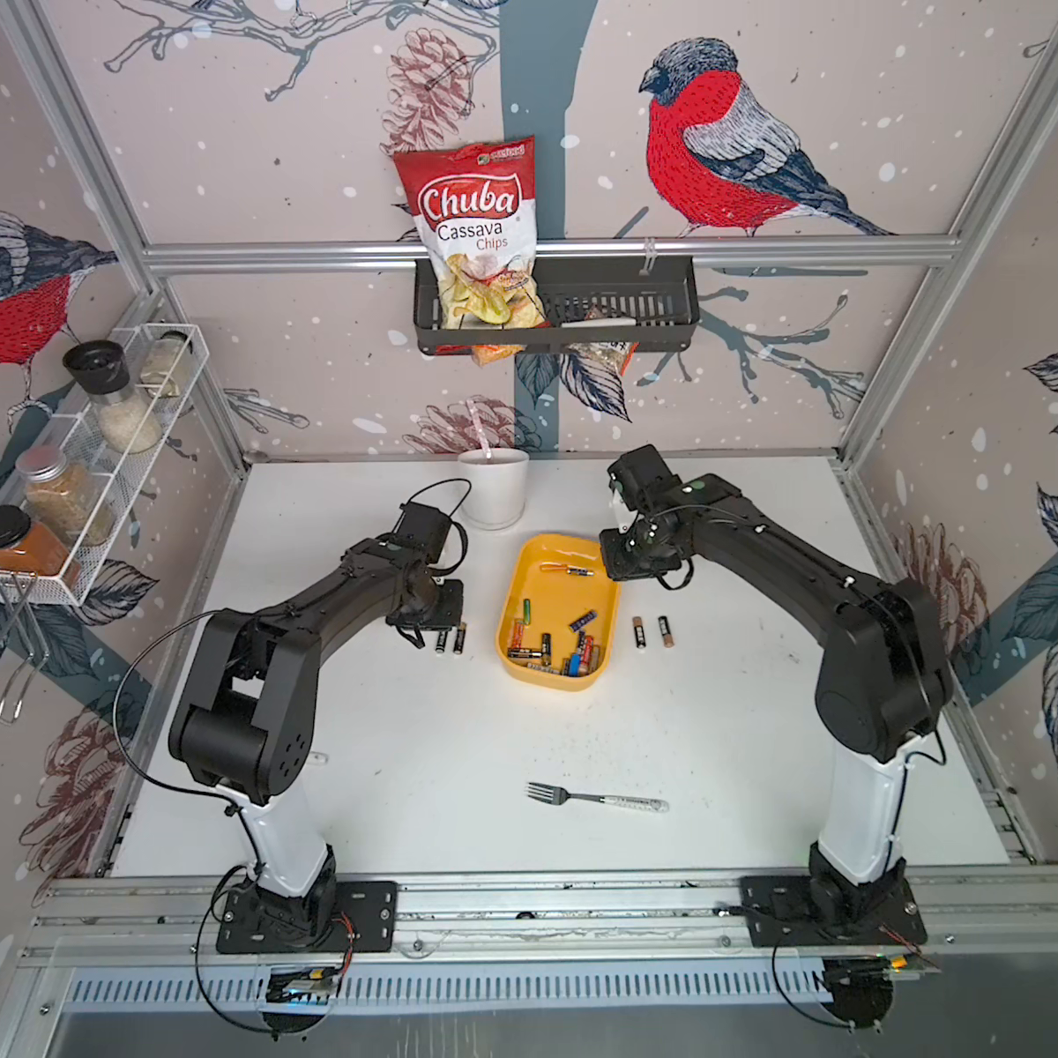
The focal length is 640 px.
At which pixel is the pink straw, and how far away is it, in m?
(481, 436), 1.100 m
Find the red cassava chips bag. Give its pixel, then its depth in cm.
(484, 249), 86.0 cm
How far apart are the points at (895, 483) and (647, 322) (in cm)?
57.2
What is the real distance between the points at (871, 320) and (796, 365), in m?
0.134
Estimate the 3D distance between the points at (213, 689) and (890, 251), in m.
1.064
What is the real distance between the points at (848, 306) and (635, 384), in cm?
37.1
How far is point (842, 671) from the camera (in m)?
0.512
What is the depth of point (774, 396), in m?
1.212
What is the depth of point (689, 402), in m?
1.219
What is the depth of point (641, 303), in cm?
96.4
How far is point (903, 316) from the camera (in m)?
1.058
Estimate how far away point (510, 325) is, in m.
0.890
